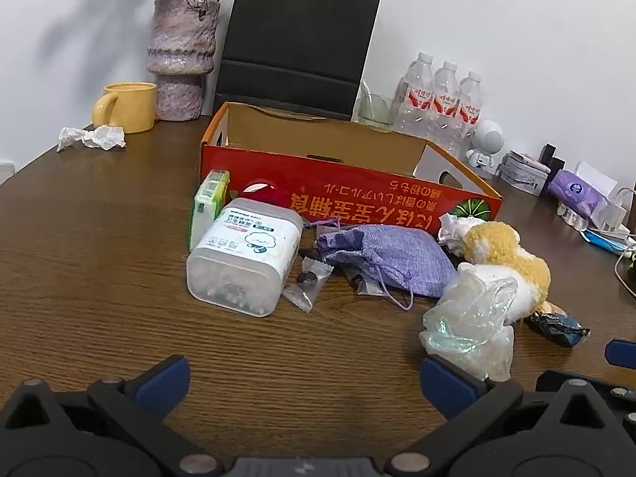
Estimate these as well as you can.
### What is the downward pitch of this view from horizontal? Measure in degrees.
29°.

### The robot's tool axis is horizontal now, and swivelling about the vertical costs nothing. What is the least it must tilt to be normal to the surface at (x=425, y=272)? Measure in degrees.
65°.

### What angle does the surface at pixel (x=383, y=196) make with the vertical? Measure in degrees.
3°.

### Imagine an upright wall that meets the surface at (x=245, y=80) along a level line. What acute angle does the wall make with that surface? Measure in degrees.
3°.

